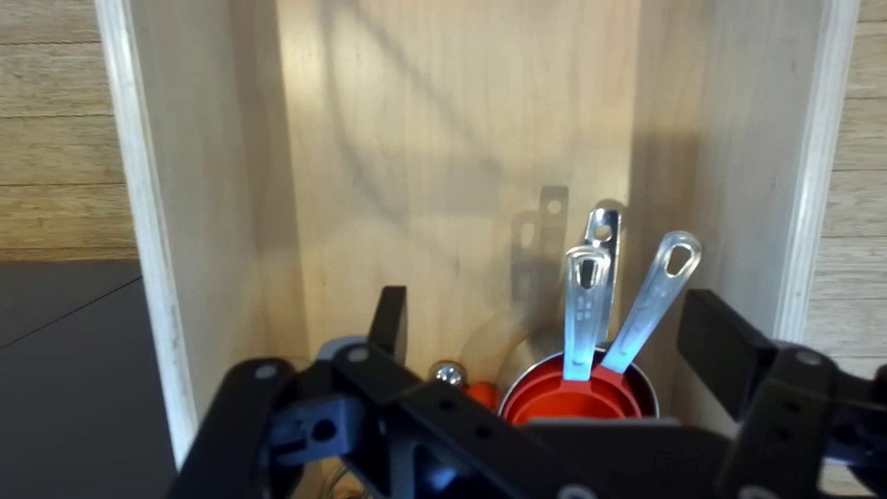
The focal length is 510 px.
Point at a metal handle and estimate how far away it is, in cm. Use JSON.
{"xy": [663, 285], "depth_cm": 24.2}
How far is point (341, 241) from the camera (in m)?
0.291
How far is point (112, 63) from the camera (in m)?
0.187
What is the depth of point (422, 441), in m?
0.087
